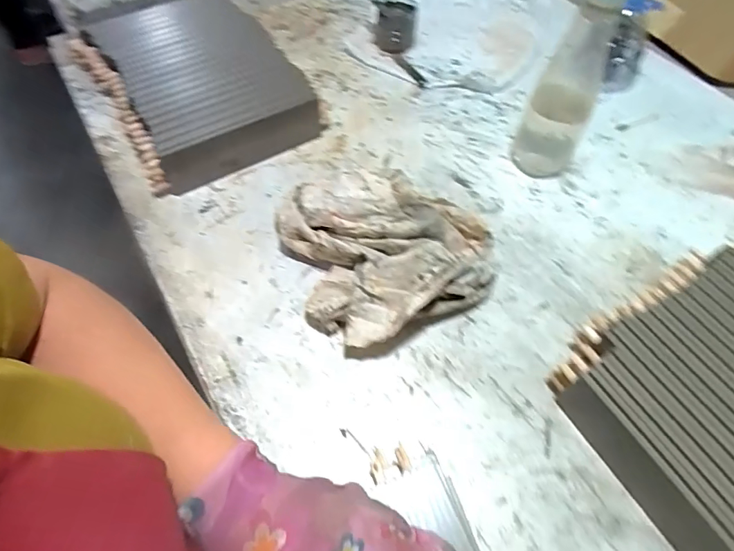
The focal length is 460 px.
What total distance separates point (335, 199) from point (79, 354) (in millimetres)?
263

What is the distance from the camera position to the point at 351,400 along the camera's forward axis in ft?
1.45

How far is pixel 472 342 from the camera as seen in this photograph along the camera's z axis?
1.555 ft

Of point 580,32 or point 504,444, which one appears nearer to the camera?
point 504,444

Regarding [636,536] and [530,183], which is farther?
[530,183]

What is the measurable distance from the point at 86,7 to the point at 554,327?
81.8 centimetres

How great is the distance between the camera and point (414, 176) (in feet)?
1.97

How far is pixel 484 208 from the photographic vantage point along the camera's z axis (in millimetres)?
575

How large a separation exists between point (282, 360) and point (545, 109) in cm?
41.9

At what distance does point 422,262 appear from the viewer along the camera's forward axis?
45.9 centimetres

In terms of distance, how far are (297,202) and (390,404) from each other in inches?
9.42

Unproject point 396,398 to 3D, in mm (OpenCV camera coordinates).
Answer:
(28, 116, 443)

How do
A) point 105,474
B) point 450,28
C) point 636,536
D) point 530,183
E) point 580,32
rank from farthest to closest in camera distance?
point 450,28, point 530,183, point 580,32, point 636,536, point 105,474

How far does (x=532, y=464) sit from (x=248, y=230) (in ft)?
1.27

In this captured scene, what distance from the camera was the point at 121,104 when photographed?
2.231ft

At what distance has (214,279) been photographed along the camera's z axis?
0.52m

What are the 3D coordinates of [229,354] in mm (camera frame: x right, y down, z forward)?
(-135, 77, 463)

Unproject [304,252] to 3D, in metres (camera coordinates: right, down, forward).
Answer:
(-0.068, -0.026, 0.511)

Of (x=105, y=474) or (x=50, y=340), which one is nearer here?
(x=105, y=474)

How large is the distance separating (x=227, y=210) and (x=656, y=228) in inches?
20.34

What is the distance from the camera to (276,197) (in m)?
0.58

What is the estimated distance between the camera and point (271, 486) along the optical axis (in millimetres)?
287

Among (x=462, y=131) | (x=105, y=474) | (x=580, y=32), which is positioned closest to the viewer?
(x=105, y=474)
